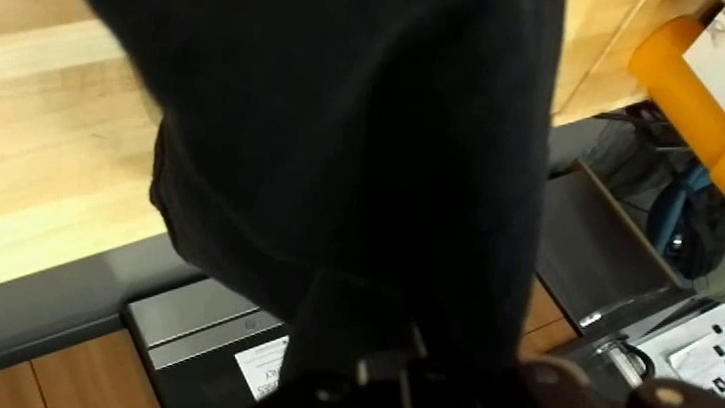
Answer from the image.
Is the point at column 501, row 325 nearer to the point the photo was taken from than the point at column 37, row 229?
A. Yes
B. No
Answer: A.
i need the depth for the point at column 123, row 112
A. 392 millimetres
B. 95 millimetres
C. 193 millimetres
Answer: A.
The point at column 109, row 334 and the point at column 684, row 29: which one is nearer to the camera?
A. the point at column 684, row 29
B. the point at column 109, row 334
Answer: A.
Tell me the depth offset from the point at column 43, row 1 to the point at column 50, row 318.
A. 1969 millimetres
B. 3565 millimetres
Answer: A.
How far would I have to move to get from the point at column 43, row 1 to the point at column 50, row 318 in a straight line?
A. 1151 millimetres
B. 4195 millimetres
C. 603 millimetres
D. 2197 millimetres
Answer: D.
